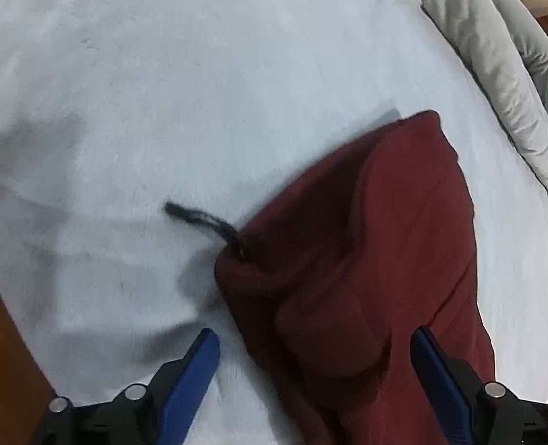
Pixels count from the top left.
The distance between the lens and point (64, 324) is 8.2cm.
The distance of point (283, 258) from point (497, 387) is about 8.9cm.
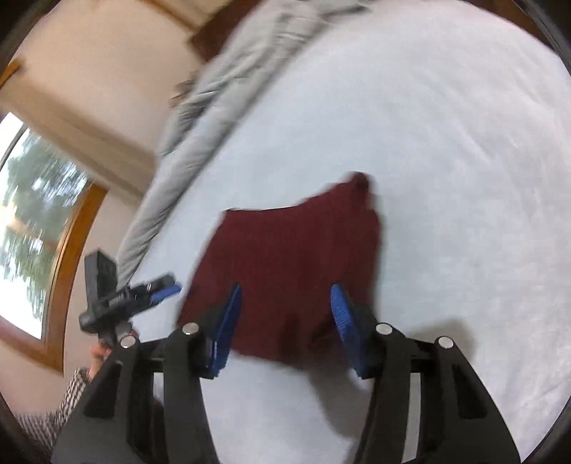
The distance between the lens and point (333, 366) is 20.2cm.
The distance of point (436, 261) from point (309, 92) is about 55.1cm.
